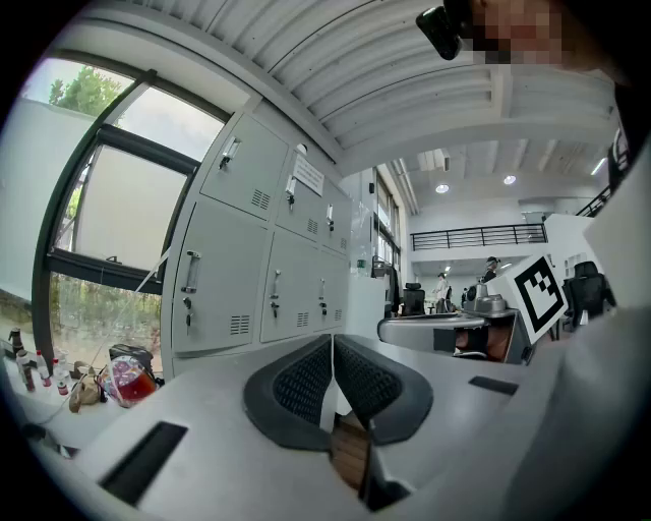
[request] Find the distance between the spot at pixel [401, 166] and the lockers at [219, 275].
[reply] Close to 5.42 m.
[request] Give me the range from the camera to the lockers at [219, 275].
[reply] Approximately 0.39 m.
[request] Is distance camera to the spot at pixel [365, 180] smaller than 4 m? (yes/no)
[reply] Yes
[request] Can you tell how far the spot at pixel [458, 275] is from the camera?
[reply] Maybe 4.65 m.
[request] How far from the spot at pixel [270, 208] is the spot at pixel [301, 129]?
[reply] It's about 1.37 m.
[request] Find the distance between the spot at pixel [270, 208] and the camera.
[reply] Looks like 0.56 m.
